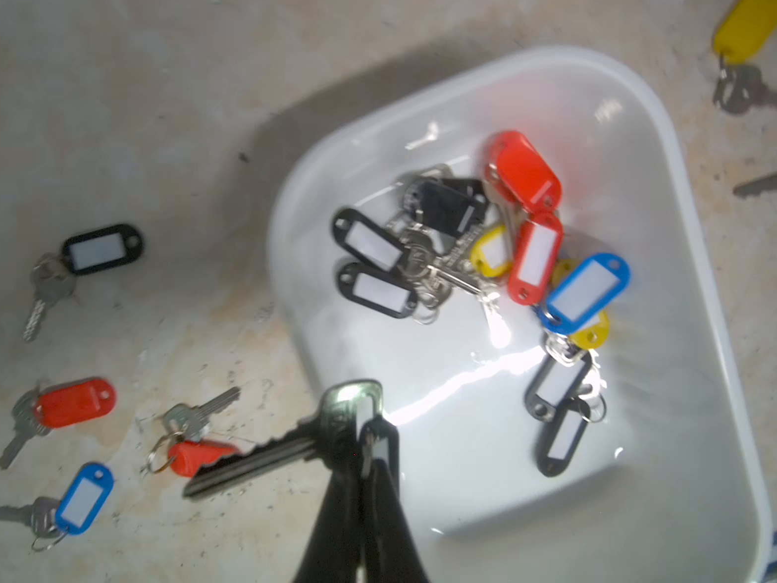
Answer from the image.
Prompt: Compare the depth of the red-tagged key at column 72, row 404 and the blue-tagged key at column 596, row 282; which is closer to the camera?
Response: The blue-tagged key.

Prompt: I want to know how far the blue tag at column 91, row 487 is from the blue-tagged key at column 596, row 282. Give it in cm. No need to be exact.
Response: 32 cm.

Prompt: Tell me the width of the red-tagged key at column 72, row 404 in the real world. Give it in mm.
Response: 22 mm.

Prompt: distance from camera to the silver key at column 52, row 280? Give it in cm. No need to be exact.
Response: 20 cm.

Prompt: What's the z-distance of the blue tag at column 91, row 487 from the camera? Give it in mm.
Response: 210 mm.

